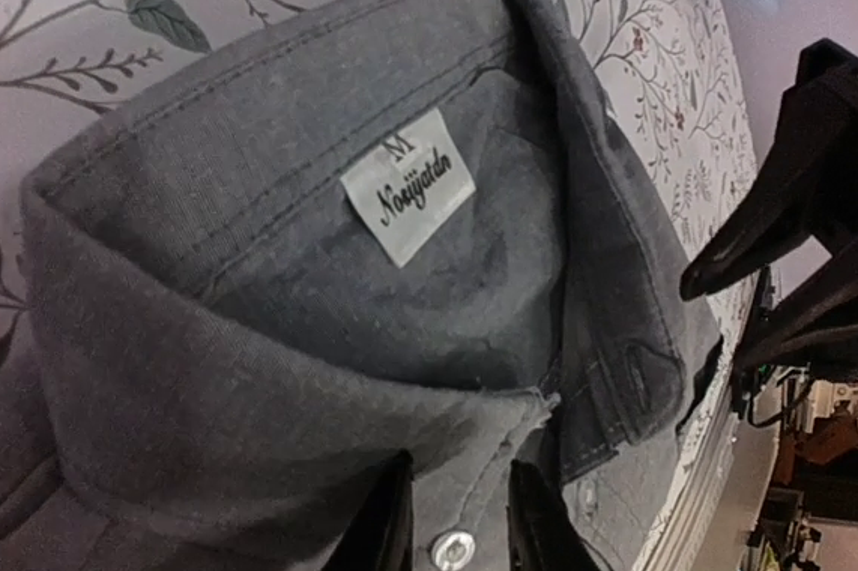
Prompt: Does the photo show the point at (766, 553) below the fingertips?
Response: yes

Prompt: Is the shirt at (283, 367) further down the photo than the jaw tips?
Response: no

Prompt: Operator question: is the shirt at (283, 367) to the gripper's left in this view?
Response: yes

